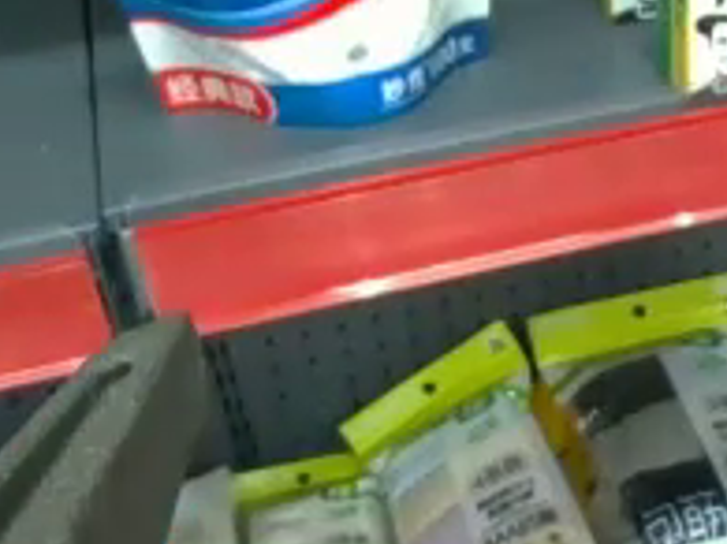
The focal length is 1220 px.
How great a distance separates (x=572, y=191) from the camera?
1.451 feet

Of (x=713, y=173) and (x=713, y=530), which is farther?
(x=713, y=530)

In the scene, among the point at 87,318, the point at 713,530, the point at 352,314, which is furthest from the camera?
the point at 352,314

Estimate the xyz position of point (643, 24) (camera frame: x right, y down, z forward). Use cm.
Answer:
(11.6, -10.1, 50.3)

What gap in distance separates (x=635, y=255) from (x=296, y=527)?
11.88 inches

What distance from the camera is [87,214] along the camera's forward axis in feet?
1.444

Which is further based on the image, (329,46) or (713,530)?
(713,530)

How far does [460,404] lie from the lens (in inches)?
33.53

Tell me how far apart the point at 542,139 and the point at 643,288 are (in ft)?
1.509

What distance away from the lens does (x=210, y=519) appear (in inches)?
32.66

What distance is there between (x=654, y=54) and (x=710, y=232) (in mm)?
410

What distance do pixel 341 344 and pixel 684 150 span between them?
45.0 cm

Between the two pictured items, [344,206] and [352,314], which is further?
[352,314]

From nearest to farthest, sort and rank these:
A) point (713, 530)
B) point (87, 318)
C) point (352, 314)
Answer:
1. point (87, 318)
2. point (713, 530)
3. point (352, 314)

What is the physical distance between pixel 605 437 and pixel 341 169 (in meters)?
0.404

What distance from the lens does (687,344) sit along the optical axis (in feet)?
2.707

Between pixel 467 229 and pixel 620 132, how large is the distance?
0.067 meters

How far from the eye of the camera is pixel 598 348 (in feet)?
2.761

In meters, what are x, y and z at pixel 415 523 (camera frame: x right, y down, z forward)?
(0.035, 0.165, 0.795)

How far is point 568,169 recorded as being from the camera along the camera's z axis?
0.441m

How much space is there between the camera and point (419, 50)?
18.02 inches

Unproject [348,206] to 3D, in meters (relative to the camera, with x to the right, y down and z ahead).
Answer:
(-0.003, -0.022, 0.434)

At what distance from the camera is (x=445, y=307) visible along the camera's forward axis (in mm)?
863
